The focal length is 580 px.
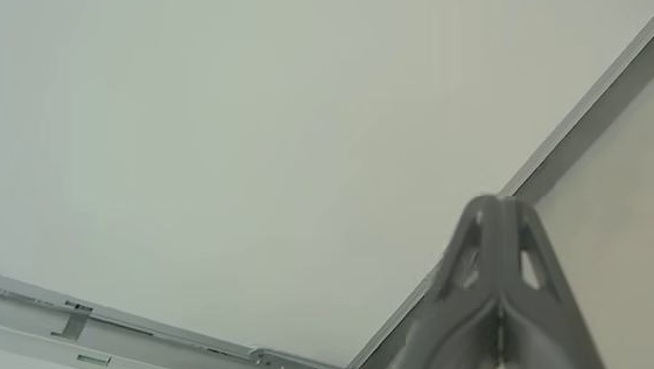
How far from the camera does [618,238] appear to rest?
636mm

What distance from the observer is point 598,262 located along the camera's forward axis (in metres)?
0.65

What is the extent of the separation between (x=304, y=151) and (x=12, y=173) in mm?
331

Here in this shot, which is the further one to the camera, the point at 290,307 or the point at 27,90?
the point at 290,307

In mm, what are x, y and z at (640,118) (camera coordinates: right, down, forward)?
(401, -85, 673)

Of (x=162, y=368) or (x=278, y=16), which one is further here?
(x=162, y=368)

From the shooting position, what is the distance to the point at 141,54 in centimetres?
67.4

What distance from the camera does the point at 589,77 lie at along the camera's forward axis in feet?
2.17

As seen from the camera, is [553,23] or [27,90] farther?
[27,90]

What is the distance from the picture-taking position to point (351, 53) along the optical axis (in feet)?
2.17

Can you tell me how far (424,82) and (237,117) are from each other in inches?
8.78

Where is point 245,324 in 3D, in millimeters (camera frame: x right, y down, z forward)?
(-116, 209, 925)

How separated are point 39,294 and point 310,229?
371 mm

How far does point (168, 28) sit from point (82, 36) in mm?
85

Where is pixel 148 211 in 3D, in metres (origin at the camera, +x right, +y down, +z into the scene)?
(-0.216, 0.034, 0.801)

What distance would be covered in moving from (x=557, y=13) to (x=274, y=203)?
16.97 inches

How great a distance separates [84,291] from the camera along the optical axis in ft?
2.90

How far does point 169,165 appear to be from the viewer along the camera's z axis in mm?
759

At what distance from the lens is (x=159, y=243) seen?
2.729 feet

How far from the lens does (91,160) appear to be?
75.6cm

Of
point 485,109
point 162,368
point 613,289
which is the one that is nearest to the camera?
point 613,289

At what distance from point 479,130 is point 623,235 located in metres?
0.22

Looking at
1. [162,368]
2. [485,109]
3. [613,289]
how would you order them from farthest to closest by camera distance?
[162,368], [485,109], [613,289]
